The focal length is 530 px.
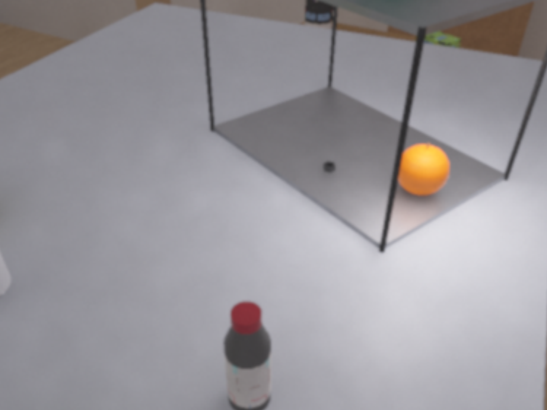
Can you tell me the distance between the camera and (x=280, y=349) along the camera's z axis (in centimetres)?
62.4

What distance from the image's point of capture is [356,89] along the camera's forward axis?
1216 millimetres

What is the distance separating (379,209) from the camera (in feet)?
2.74

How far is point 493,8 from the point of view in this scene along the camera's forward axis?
0.65 metres

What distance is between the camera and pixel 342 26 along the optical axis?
181.0 cm

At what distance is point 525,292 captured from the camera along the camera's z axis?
2.303ft

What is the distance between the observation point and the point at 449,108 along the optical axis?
3.748 ft

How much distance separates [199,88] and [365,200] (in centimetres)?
54.3

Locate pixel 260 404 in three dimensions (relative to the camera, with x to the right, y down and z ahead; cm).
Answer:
(-1.4, 21.1, 54.6)

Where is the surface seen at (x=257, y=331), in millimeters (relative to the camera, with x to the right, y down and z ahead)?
(-15, 120, 493)

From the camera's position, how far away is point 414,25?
589 mm

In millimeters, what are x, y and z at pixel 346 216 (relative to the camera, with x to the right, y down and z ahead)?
(113, 19, 819)

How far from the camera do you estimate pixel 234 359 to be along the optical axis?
501mm
